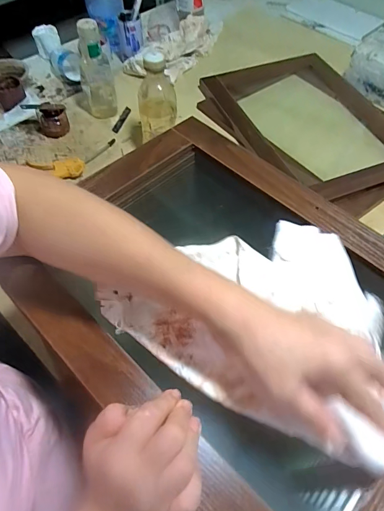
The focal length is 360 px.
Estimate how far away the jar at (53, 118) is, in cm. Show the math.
Endpoints: (53, 103), (53, 138)
Actual size ~ 7.9 cm
Size in the image = 138 - 103 = 35 px
Distance = focal length * actual size / size in the image = 360 * 7.9 / 35 = 81.3 cm
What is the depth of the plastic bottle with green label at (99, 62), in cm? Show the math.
Endpoints: (86, 18), (104, 119)
Actual size ~ 22.4 cm
Size in the image = sqrt((104 - 86)**2 + (119 - 18)**2) = 103 px
Distance = focal length * actual size / size in the image = 360 * 22.4 / 103 = 78.3 cm
